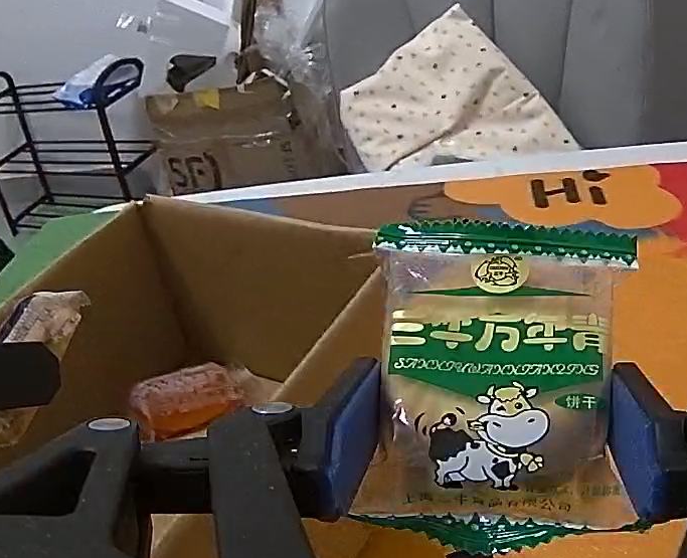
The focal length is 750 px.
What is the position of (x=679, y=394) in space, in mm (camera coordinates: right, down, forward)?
(157, 58, 331)

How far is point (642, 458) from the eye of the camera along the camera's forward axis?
103 mm

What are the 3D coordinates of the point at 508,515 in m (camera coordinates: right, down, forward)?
(0.028, 0.042, 0.127)

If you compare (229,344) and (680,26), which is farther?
(680,26)

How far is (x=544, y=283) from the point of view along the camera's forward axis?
14.4 centimetres

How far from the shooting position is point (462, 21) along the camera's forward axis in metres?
1.034

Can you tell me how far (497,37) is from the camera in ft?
3.515

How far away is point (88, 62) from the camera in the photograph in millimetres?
2191

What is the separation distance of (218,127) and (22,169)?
100.9cm

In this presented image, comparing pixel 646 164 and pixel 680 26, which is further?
pixel 680 26

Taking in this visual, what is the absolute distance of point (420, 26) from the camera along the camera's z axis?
3.541ft

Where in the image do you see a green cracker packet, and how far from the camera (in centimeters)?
(499,388), 13.5 centimeters

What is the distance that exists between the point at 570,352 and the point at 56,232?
56.5 centimetres

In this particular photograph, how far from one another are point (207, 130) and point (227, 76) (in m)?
0.168

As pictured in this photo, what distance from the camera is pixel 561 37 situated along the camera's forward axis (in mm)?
1016

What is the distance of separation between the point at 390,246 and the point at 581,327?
1.65 inches

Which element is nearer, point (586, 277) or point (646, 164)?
point (586, 277)

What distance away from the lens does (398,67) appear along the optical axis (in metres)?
1.050
